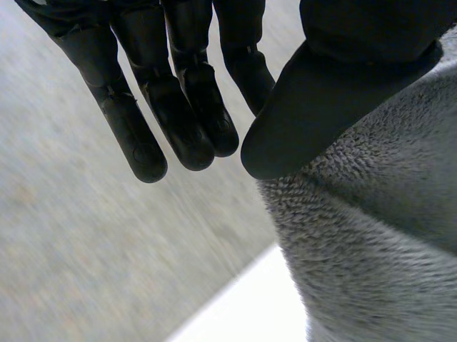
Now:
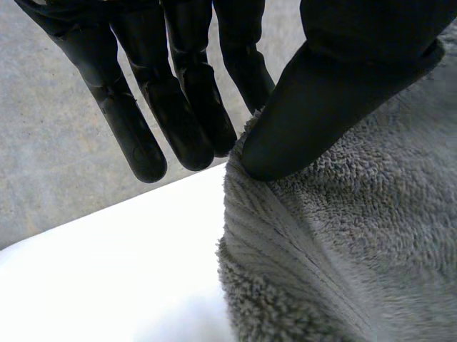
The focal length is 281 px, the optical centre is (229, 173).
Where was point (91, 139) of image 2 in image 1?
[78, 316]
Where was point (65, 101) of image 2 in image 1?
[40, 286]
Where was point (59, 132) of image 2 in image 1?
[39, 323]
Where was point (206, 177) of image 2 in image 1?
[215, 314]
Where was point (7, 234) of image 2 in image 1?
out of view
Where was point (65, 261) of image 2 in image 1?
out of view
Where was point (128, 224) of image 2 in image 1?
out of view
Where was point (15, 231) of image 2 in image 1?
out of view
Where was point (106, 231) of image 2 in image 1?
out of view
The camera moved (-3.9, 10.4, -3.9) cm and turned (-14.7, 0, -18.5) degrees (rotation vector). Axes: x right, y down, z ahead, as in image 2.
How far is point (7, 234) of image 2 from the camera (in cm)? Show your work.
Same point in image 1: out of view, so can't triangulate
Depth by eye ~ 58.8 cm
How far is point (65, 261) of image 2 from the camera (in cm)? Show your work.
Same point in image 1: out of view, so can't triangulate
Depth by eye ~ 44.7 cm
